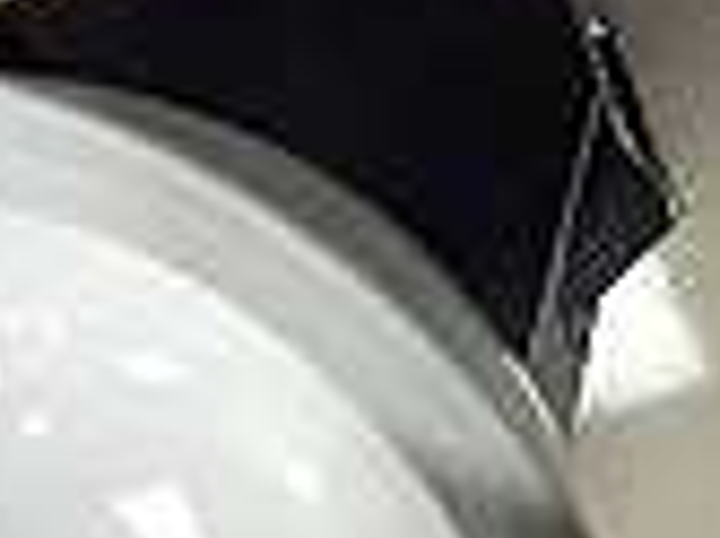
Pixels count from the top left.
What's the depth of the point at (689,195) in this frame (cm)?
67.5 centimeters
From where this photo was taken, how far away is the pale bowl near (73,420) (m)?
0.171 meters
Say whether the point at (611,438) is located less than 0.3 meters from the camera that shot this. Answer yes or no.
No
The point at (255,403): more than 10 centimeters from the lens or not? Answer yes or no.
Yes
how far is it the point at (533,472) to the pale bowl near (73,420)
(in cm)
10.2 centimeters
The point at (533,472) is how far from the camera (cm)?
12.2 centimeters
